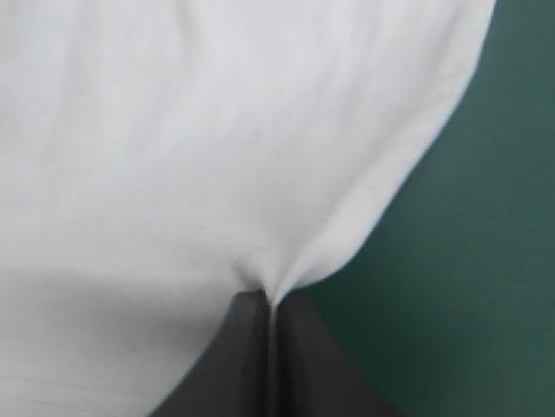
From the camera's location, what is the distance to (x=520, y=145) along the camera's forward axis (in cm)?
19.6

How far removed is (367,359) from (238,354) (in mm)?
118

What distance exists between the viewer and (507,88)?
7.75 inches

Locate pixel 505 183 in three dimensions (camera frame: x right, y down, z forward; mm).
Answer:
(76, -8, 196)

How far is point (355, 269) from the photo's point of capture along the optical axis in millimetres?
202

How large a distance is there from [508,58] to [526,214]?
0.053 meters

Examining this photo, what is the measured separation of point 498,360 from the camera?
0.195 m

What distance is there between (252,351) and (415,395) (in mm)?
120

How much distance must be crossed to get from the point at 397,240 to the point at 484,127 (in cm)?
4.8

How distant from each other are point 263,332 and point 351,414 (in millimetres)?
32

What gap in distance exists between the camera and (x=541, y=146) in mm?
195

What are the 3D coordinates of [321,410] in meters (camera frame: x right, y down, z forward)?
(0.006, 0.027, 0.078)

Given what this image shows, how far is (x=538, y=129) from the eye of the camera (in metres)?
0.195

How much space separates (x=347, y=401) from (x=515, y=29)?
0.162 metres

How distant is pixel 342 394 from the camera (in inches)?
3.23

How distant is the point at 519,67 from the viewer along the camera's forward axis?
0.645 ft

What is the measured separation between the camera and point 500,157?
0.197 metres

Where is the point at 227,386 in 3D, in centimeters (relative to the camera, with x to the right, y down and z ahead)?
(-0.7, 2.5, 8.4)
